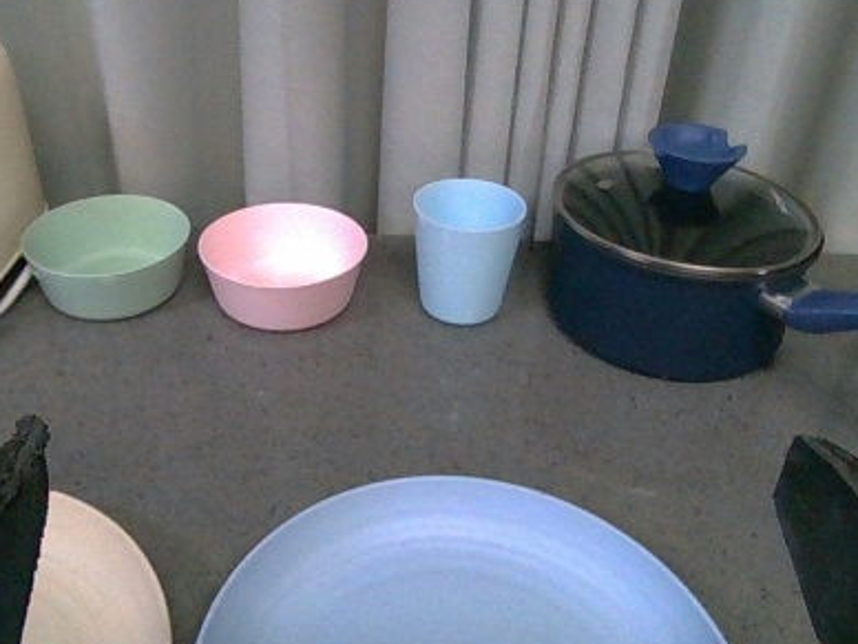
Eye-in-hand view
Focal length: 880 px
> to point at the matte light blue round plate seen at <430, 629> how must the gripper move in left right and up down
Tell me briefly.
Shift it 1.3 inches right and 10.3 inches down.
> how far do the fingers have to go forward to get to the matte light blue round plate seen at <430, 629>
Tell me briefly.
7.0 inches more.
